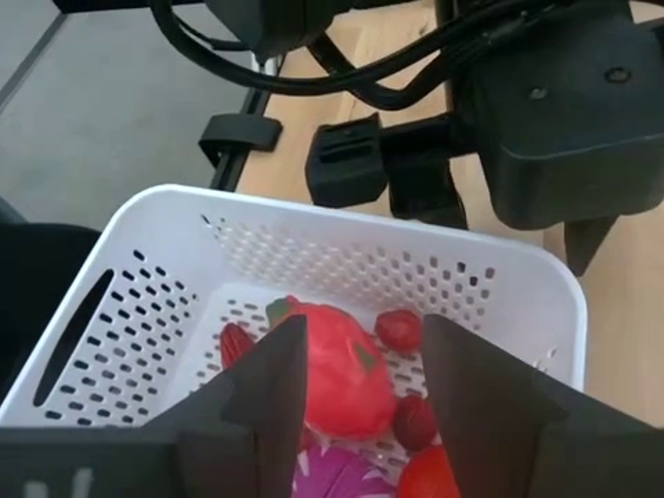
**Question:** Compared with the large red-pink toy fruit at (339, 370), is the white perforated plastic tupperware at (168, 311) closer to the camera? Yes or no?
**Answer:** no

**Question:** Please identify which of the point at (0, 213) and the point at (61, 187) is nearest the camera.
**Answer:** point at (0, 213)

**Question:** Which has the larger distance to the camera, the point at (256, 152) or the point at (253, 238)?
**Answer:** point at (256, 152)

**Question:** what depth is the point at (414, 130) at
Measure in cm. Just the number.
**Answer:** 18.1

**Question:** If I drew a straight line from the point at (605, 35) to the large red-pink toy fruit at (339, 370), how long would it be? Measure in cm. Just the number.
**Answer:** 15.0

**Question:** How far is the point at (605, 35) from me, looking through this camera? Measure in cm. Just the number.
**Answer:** 13.1

